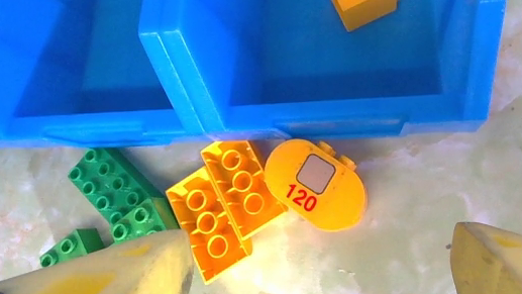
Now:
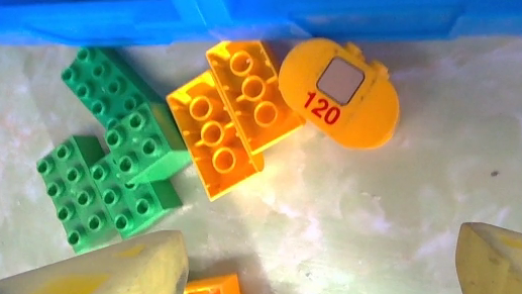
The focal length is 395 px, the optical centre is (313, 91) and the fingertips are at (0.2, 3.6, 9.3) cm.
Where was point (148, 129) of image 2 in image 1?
[151, 222]
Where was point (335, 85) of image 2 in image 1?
[312, 177]
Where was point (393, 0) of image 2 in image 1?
[353, 111]
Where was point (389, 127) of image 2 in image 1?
[358, 211]
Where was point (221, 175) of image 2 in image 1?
[215, 260]
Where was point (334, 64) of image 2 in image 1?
[310, 160]
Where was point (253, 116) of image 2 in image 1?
[243, 206]
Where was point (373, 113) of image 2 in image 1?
[344, 200]
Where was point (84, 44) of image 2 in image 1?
[90, 146]
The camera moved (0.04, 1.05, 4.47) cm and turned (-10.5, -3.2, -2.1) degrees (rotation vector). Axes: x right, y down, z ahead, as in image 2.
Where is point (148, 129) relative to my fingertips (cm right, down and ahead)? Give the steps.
Match in image 1: (151, 222)
Lens distortion: small
Without the rotation = (151, 222) rotated by (10.5, 3.2, 2.1) degrees = (179, 138)
Disparity in x = 179 − 148 = 31 px
Pixels from centre = 179 − 313 = -134 px
Depth = (focal length × move right − pixels from centre × move ahead) ÷ disparity = (395 × 0.04 − (-134) × 4.47) ÷ 31 = (15.8 − (-598.98)) ÷ 31 = 614.78 ÷ 31 = 19.8 cm
Right of the camera = (x − centre x) × depth ÷ focal length = (148 − 313) × 19.8 ÷ 395 = -8.3 cm
Down from the camera = (y − centre y) × depth ÷ focal length = (129 − 91) × 19.8 ÷ 395 = 1.9 cm
From the fingertips = (right, down, depth) − fingertips = (-8.3, 1.9, 19.8) − (0.2, 3.6, 9.3) = (-8.5, -1.7, 10.5) cm
Between the fingers? no
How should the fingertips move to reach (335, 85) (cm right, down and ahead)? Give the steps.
Match in image 1: (312, 177)
Lens distortion: small
Without the rotation = (312, 177) rotated by (10.5, 3.2, 2.1) degrees = (332, 104)
Disparity in y = 104 − 85 = 19 px
Pixels from centre = 104 − 91 = 13 px
Depth = (focal length × move down − pixels from centre × move ahead) ÷ disparity = (395 × 1.05 − 13 × 4.47) ÷ 19 = (414.75 − 58.11) ÷ 19 = 356.64 ÷ 19 = 18.8 cm
Right of the camera = (x − centre x) × depth ÷ focal length = (335 − 313) × 18.8 ÷ 395 = 1.0 cm
Down from the camera = (y − centre y) × depth ÷ focal length = (85 − 91) × 18.8 ÷ 395 = -0.3 cm
From the fingertips = (right, down, depth) − fingertips = (1.0, -0.3, 18.8) − (0.2, 3.6, 9.3) = (0.8, -3.9, 9.5) cm
Between the fingers? no
